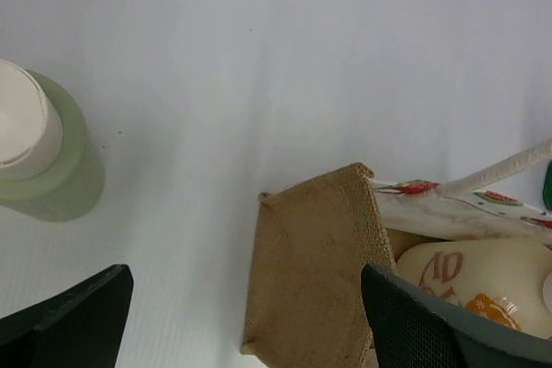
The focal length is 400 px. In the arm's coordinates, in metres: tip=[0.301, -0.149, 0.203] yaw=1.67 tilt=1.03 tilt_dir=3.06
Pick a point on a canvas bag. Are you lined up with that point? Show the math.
Canvas bag: pixel (306, 284)
Spot straight below the gripper: (180, 275)
Offset right in the image ≈ 0.081 m
Offset up in the image ≈ -0.006 m
Image right, in the arm's axes = (cos(yaw), sin(yaw)) = (cos(1.67), sin(1.67)) = (-0.099, 0.995)
Image up, in the arm's axes = (-sin(yaw), cos(yaw)) = (-0.995, -0.099)
Move = offset right × image right + offset up × image up = 0.081 × (-0.099, 0.995) + (-0.006) × (-0.995, -0.099) = (-0.002, 0.081) m
Target = tip + move = (0.301, -0.149) + (-0.002, 0.081) = (0.299, -0.068) m
Distance to move = √((-0.002)² + 0.081²) = 0.081 m
Lined up (within 0.02 m)? 0.081 ≥ 0.02, so no
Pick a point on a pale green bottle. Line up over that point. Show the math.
Pale green bottle: pixel (16, 146)
Spot straight below the gripper: (180, 275)
Offset right in the image ≈ -0.088 m
Offset up in the image ≈ 0.053 m
Image right, in the arm's axes = (cos(yaw), sin(yaw)) = (cos(1.67), sin(1.67)) = (-0.099, 0.995)
Image up, in the arm's axes = (-sin(yaw), cos(yaw)) = (-0.995, -0.099)
Move = offset right × image right + offset up × image up = -0.088 × (-0.099, 0.995) + 0.053 × (-0.995, -0.099) = (-0.044, -0.093) m
Target = tip + move = (0.301, -0.149) + (-0.044, -0.093) = (0.257, -0.242) m
Distance to move = √((-0.044)² + (-0.093)²) = 0.103 m
Lined up before moving (within 0.02 m)? 0.103 ≥ 0.02, so no
